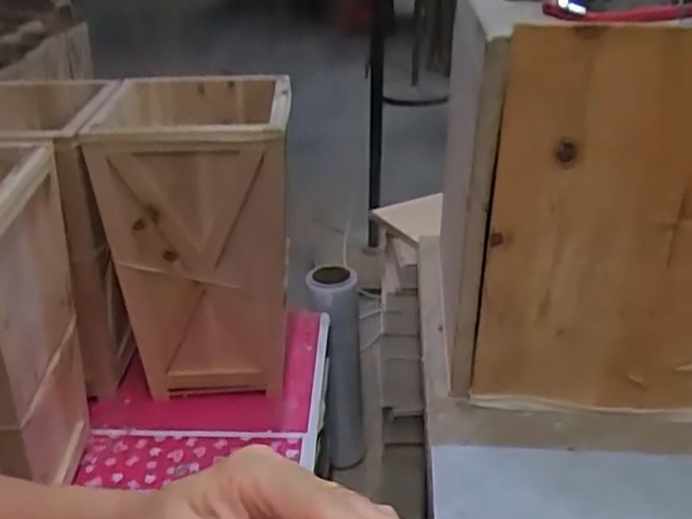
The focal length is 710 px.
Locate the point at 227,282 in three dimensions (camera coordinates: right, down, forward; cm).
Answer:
(-16.5, 3.2, 99.1)

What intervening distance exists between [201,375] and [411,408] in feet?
1.234

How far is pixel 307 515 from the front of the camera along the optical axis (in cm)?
27.3

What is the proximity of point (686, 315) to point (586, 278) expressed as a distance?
4.06 inches

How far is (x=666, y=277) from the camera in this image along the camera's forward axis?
2.039 feet

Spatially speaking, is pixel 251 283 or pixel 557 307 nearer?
pixel 557 307

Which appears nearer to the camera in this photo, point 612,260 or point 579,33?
point 579,33

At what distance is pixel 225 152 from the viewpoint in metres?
0.881

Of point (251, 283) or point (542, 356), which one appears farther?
point (251, 283)

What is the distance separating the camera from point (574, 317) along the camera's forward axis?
25.88 inches

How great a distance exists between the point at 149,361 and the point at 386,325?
0.394m

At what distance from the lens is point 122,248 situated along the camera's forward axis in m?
0.956

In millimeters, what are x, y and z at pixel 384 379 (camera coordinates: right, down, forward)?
(68, 213, 1268)

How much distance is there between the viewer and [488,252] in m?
0.649

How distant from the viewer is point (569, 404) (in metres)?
0.711

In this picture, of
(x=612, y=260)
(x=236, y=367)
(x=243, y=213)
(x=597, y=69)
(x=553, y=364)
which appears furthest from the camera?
(x=236, y=367)

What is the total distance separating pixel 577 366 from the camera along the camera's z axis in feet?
2.264

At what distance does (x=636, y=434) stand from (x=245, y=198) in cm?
52.9

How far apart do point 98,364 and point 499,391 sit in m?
0.618

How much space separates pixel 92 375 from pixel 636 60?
857 millimetres

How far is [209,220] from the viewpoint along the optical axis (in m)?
0.932

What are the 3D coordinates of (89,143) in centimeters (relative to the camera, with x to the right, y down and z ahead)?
(-31.8, -14.4, 88.5)

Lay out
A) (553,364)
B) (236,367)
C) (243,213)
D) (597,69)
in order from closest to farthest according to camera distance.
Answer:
(597,69) → (553,364) → (243,213) → (236,367)
